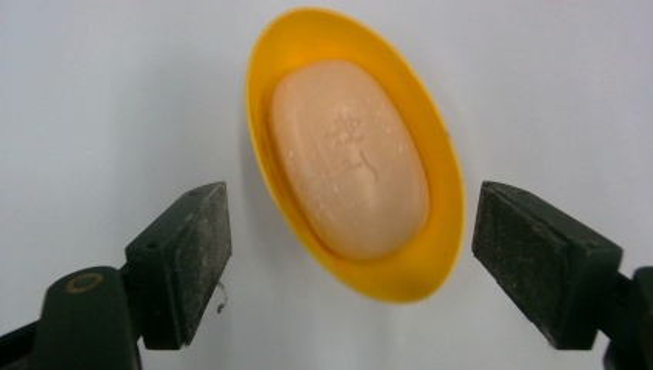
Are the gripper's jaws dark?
Yes, they are dark.

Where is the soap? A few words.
In the yellow dish

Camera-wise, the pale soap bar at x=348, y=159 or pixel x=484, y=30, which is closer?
pale soap bar at x=348, y=159

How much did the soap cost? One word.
Unknown

